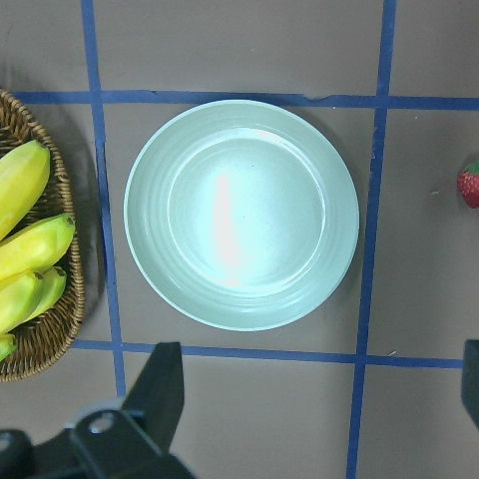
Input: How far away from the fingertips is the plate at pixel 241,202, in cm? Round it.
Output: approx. 26 centimeters
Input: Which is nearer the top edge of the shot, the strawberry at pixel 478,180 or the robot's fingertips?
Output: the strawberry at pixel 478,180
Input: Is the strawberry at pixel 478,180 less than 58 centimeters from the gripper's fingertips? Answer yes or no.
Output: yes
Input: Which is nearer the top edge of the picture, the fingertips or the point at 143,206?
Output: the point at 143,206
